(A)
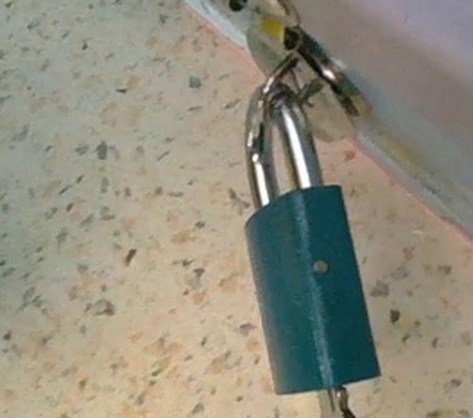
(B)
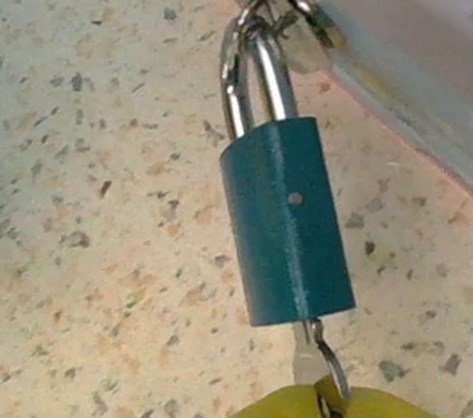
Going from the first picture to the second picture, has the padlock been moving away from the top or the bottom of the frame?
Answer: the bottom
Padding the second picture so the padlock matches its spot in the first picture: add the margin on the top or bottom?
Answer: top
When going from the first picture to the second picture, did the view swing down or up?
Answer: down
